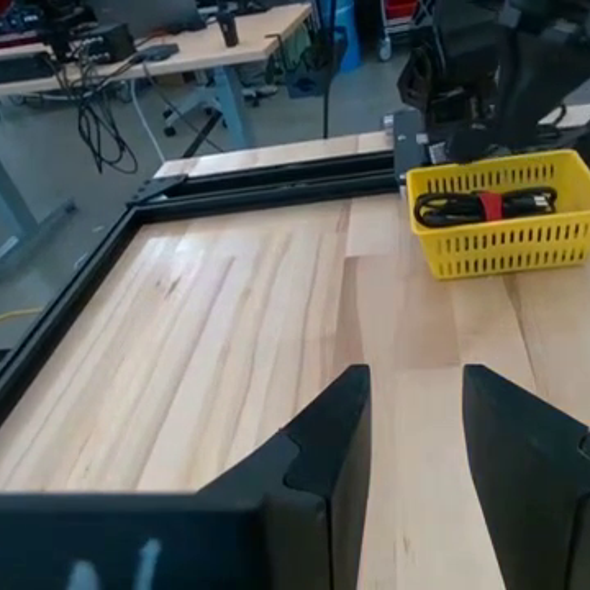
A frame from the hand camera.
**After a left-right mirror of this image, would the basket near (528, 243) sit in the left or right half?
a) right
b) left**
b

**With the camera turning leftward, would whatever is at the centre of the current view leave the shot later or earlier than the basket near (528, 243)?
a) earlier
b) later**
b

